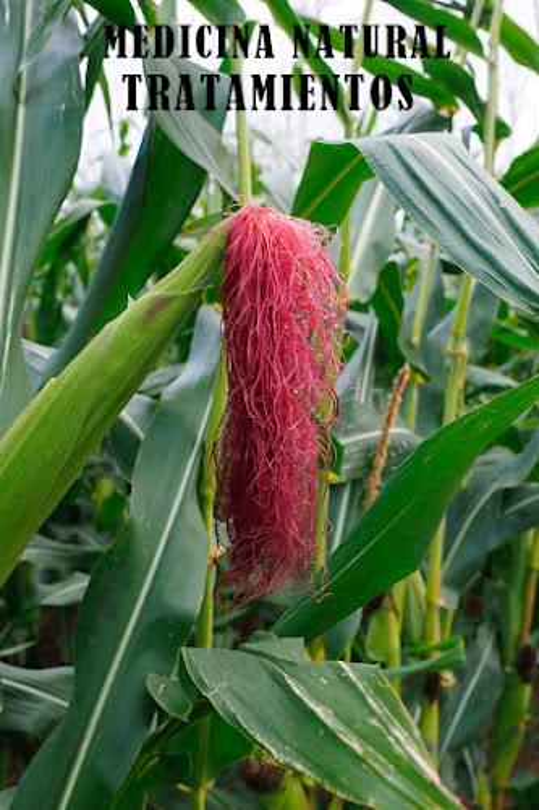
Question: Quick check: width of the pink corn silk (cm)?
Answer: About 5.2 cm, judging by the image.

Question: Please tell me the depth of the pink corn silk as seen from the camera. Use cm.
Answer: The depth is 68.0 cm.

Question: What's your best estimate of how long the pink corn silk is (cm)?
Answer: 18.3 cm end to end.

Question: Tell me which of the green corn husk located at (386, 632) and the green corn leaf located at (138, 230) sits nearer to the lens.
Answer: Pretty sure it's the green corn leaf.

